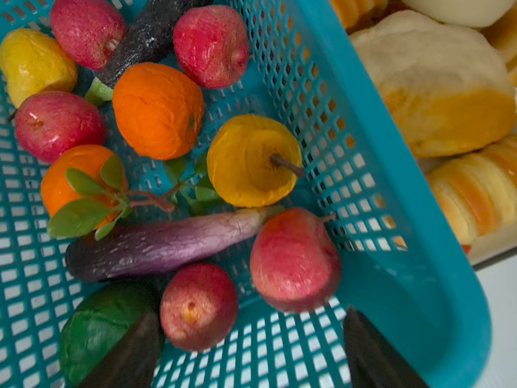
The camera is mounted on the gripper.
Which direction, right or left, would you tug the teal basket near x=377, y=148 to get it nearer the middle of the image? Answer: left
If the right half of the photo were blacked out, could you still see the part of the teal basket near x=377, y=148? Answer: no
